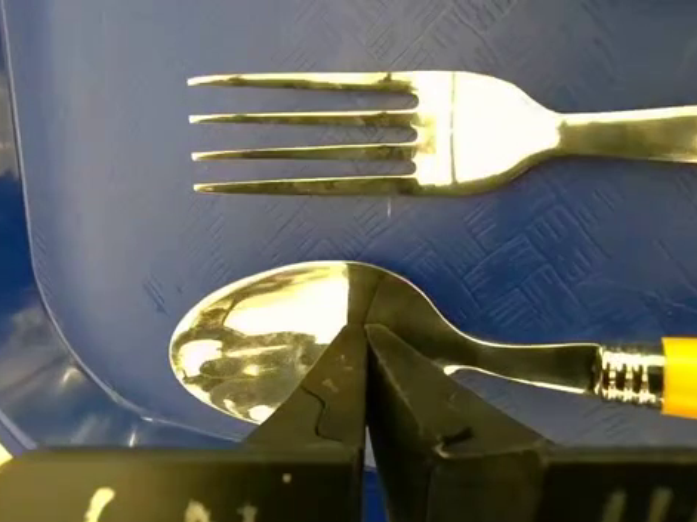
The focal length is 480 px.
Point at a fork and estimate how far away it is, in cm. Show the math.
Position in the image: (487, 130)
Edge pixels: (489, 77), (489, 188)
Apparent span = 188 - 77 = 111 px
Real span ≈ 2.1 cm
Depth = focal length × real span / apparent span = 480 × 2.1 / 111 = 9.1 cm
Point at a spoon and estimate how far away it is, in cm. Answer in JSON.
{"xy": [253, 334], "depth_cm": 11.7}
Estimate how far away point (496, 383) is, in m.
0.106
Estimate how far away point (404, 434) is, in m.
0.072
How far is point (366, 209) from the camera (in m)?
0.108
